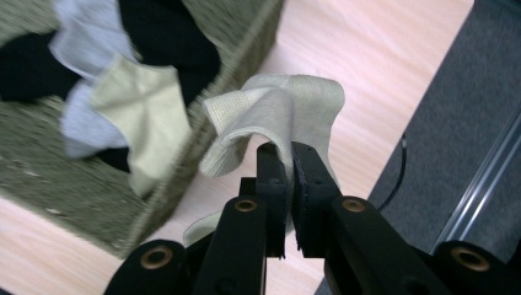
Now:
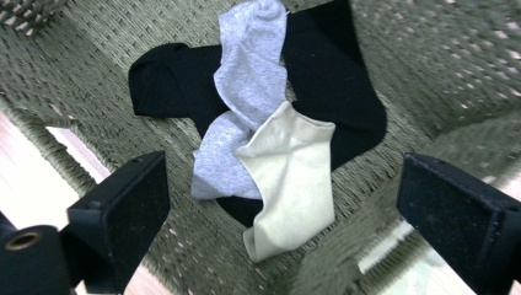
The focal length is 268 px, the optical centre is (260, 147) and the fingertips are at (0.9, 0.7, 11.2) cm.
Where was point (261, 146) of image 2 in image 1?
[108, 95]
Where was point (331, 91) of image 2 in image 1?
[167, 42]
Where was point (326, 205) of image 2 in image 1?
[187, 135]
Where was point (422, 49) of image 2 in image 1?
out of view
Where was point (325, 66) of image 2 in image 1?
[157, 24]
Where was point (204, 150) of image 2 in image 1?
[68, 114]
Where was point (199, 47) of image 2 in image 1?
[50, 33]
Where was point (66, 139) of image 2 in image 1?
out of view
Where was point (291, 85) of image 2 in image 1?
[136, 46]
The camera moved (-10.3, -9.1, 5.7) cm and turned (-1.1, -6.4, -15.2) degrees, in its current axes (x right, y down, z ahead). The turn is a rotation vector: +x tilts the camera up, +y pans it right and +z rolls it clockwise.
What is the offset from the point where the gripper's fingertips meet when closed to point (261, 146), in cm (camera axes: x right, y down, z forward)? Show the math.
Same point in image 1: (108, 95)
Lens distortion: small
Without the rotation = (108, 95) rotated by (1.1, 6.4, 15.2) degrees = (163, 60)
Shift in x = 163 - 261 = -98 px
Pixels from centre = 163 - 260 = -97 px
Depth = (focal length * move right - pixels from centre * move ahead) / shift = (268 * (-10.3) - (-97) * 5.7) / (-98) = (-2760.4 - (-552.9)) / (-98) = -2207.5 / (-98) = 22.5 cm
Right of the camera = (x - centre x) * depth / focal length = (261 - 260) * 22.5 / 268 = 0.1 cm
Down from the camera = (y - centre y) * depth / focal length = (146 - 147) * 22.5 / 268 = -0.1 cm
Offset = (right, down, depth) - fingertips = (0.1, -0.1, 22.5) - (0.9, 0.7, 11.2) = (-0.8, -0.8, 11.3) cm
Is that point where the fingertips would close? no
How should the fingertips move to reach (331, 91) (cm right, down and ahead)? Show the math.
Same point in image 1: (167, 42)
Lens distortion: small
Without the rotation = (167, 42) rotated by (1.1, 6.4, 15.2) degrees = (229, 22)
Shift in x = 229 - 331 = -102 px
Pixels from centre = 229 - 260 = -31 px
Depth = (focal length * move right - pixels from centre * move ahead) / shift = (268 * (-10.3) - (-31) * 5.7) / (-102) = (-2760.4 - (-176.7)) / (-102) = -2583.7 / (-102) = 25.3 cm
Right of the camera = (x - centre x) * depth / focal length = (331 - 260) * 25.3 / 268 = 6.7 cm
Down from the camera = (y - centre y) * depth / focal length = (91 - 147) * 25.3 / 268 = -5.3 cm
Offset = (right, down, depth) - fingertips = (6.7, -5.3, 25.3) - (0.9, 0.7, 11.2) = (5.8, -6.0, 14.1) cm
Is that point where the fingertips would close? no
